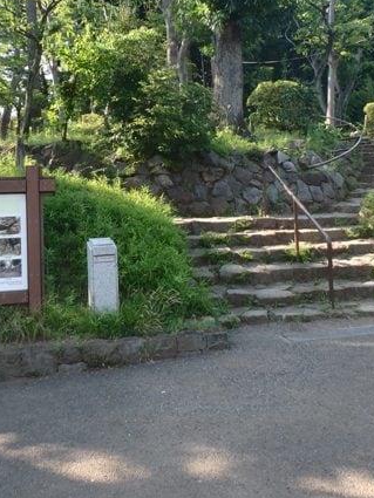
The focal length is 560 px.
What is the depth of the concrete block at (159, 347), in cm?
517.6
